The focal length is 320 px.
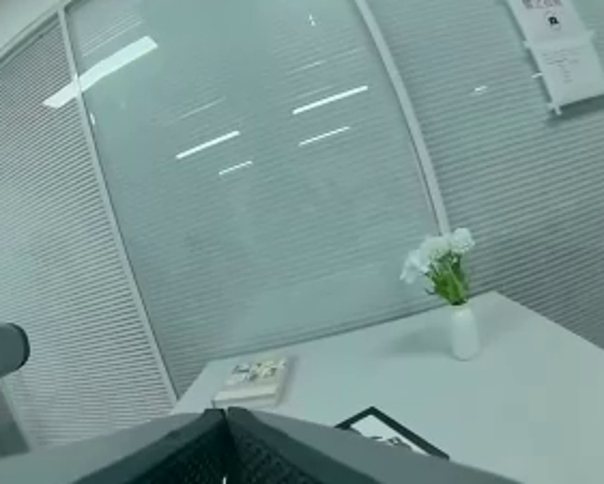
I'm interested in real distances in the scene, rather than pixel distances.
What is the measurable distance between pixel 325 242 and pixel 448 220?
0.392m

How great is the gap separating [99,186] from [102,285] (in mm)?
388

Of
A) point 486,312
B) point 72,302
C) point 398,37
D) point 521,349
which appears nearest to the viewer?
point 521,349

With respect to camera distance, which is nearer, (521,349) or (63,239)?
(521,349)

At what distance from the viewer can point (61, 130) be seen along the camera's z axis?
1033 millimetres

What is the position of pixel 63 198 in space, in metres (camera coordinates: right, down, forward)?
(-0.936, -0.181, 1.056)

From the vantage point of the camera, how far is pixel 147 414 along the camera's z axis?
3.698 ft

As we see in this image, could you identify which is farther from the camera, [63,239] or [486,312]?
[63,239]

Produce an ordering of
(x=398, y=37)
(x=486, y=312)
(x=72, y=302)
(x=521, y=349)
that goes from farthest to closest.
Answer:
(x=72, y=302), (x=398, y=37), (x=486, y=312), (x=521, y=349)

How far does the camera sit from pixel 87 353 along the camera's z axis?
3.647 feet

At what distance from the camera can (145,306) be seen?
3.583ft

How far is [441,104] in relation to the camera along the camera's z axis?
0.999 meters

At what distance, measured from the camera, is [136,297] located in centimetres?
108.1

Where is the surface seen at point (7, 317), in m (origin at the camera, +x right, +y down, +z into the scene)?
(-1.383, 0.367, 1.120)

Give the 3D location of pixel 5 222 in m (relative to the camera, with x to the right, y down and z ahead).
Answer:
(-1.321, -0.099, 1.076)

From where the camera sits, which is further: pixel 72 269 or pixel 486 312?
pixel 72 269

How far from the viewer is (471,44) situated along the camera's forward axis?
0.976 m

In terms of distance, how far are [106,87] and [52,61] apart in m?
0.345

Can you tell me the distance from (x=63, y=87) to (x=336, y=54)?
107.1 centimetres

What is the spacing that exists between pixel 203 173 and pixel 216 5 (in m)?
0.622

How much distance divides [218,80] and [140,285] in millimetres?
787

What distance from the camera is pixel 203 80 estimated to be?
1014 millimetres

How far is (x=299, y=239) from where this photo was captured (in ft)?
3.460
